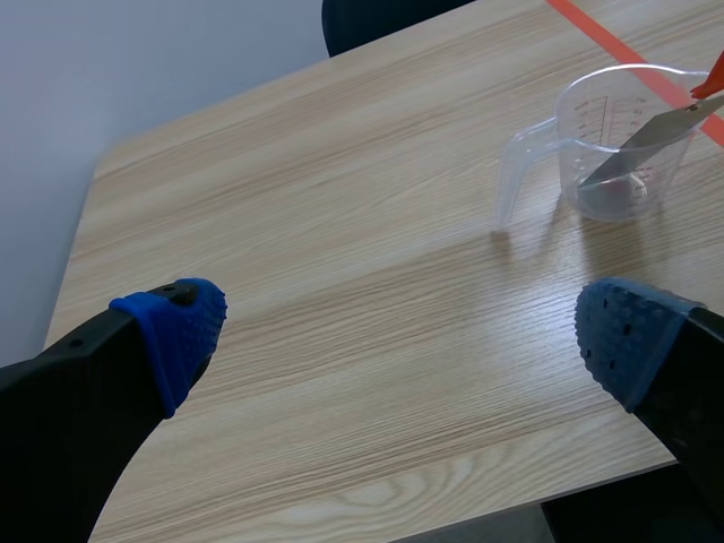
Tell me the distance from the viewpoint to the spot at <413, 82>. From the viewpoint of this photo, the spot at <413, 82> is 53.4 cm away.
Which object lies further away from the lens, the spot at <566, 432> or the spot at <201, 285>? Between the spot at <566, 432> and the spot at <201, 285>, the greater distance from the camera belongs to the spot at <566, 432>.
Tell me the distance between the camera and the spot at <346, 520>. Relative to the camera, the spot at <346, 520> sits at a depth of 27.9 cm.
Which is closer to the camera if you compare the spot at <334, 98> and the spot at <629, 377>? When the spot at <334, 98> and the spot at <629, 377> are compared by distance to the camera, the closer is the spot at <629, 377>.
Need depth of the spot at <352, 26> from the camera. From where the picture was taken, the spot at <352, 26> is about 62.1 cm away.
